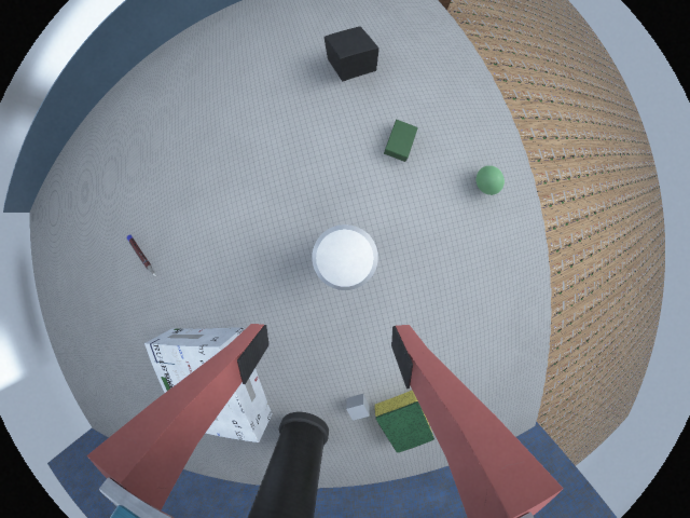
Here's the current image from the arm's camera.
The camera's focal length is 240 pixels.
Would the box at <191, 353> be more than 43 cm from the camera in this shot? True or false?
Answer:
false
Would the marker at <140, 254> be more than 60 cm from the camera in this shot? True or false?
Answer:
false
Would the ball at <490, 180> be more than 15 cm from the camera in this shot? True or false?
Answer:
true
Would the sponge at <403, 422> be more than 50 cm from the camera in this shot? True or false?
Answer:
false
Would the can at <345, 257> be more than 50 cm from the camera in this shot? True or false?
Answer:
false
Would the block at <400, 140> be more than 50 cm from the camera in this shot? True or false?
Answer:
false
